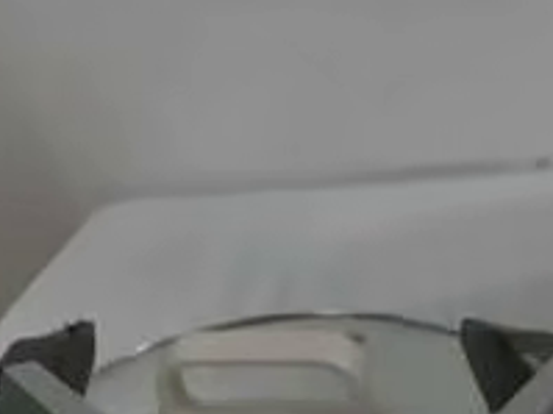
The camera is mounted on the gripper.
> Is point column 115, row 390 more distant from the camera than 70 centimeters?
no
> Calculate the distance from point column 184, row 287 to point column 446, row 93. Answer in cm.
about 25.7 centimeters
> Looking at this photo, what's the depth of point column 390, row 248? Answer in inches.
about 23.5 inches
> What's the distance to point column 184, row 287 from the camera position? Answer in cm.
about 57.9 centimeters
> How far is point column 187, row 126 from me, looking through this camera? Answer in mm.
about 734 millimeters
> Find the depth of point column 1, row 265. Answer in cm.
about 80.6 centimeters
